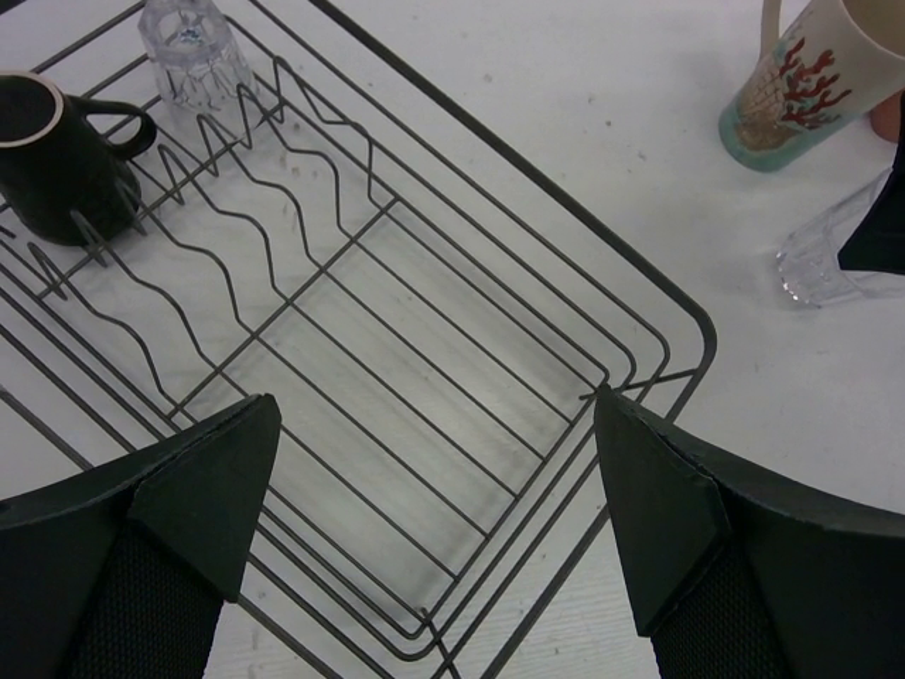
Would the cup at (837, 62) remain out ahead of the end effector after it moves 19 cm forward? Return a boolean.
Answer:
true
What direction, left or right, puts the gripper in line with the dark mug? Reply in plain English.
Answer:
Hmm, left.
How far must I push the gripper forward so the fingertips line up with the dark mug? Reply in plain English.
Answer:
Roughly 18.2 cm ahead of the tips.
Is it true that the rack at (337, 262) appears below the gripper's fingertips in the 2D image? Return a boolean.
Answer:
False.
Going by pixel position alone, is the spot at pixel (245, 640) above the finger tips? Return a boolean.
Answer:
False.
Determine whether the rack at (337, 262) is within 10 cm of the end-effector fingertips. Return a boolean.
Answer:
false
